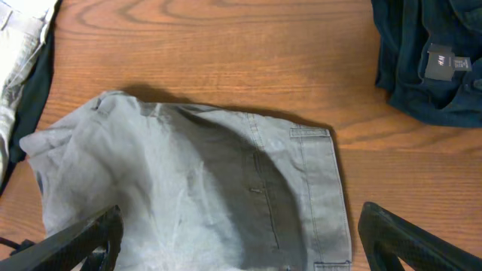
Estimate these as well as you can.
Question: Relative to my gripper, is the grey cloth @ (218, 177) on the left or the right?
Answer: Left

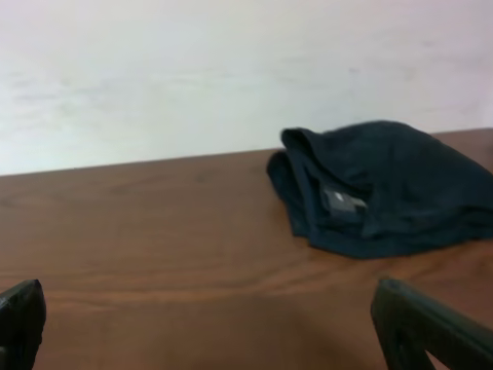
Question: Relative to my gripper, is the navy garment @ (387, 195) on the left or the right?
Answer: Right

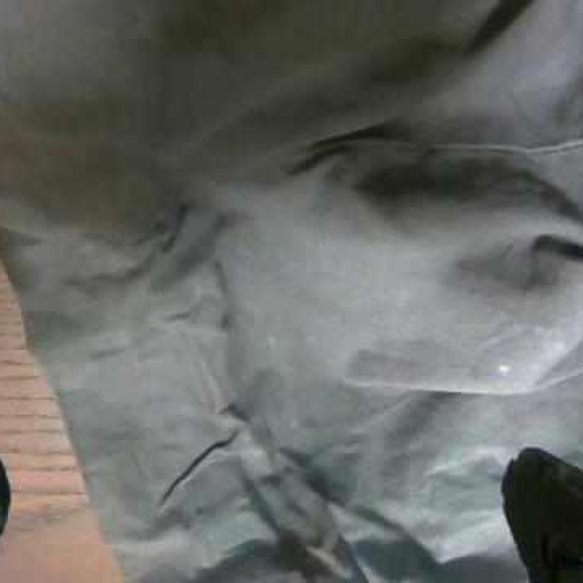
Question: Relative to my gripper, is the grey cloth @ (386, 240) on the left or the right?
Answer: Right

